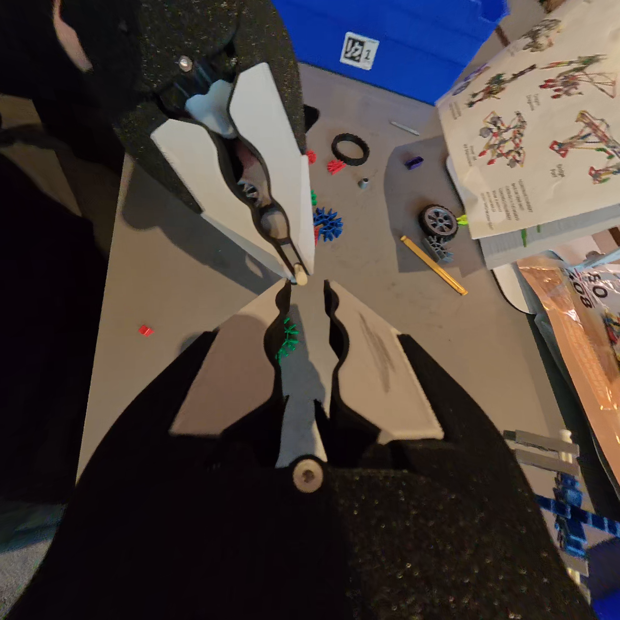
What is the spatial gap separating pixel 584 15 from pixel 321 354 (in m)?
0.306

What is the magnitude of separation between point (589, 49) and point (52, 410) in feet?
1.600

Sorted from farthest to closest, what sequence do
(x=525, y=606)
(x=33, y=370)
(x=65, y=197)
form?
(x=65, y=197) → (x=33, y=370) → (x=525, y=606)

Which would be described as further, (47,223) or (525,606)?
(47,223)

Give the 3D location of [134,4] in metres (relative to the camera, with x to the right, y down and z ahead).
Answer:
(-0.072, -0.125, 0.107)

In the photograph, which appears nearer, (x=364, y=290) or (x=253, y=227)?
(x=253, y=227)

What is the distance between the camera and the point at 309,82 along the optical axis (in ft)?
1.114

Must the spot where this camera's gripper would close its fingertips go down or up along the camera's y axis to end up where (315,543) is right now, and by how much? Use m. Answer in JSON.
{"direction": "down", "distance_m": 0.053}

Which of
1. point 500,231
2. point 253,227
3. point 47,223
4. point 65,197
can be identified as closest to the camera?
point 253,227

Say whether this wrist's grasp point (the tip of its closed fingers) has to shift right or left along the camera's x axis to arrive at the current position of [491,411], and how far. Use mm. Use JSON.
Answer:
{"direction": "right", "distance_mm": 160}

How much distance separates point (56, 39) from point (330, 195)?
0.250 meters

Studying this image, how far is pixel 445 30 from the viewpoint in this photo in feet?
0.964

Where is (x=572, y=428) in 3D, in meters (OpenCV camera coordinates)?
(0.238, 0.108, 0.237)

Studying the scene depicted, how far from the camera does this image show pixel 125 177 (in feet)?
0.797

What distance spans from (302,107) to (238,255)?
5.44 inches

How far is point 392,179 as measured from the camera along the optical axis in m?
0.307

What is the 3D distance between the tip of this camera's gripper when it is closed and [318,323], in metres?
0.082

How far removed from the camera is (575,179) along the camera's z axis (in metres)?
0.160

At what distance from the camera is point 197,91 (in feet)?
0.424

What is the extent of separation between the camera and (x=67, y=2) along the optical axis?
107mm

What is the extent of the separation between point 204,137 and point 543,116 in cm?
22.1

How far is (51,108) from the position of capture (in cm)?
28.7

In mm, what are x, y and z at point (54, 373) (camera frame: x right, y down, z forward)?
(-223, 56, 227)

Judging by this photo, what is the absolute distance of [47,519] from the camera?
0.275m

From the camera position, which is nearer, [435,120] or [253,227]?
[253,227]

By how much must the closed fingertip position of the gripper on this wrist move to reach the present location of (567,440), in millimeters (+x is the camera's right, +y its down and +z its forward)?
(153, 93, 3)

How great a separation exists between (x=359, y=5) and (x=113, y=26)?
31.2 cm
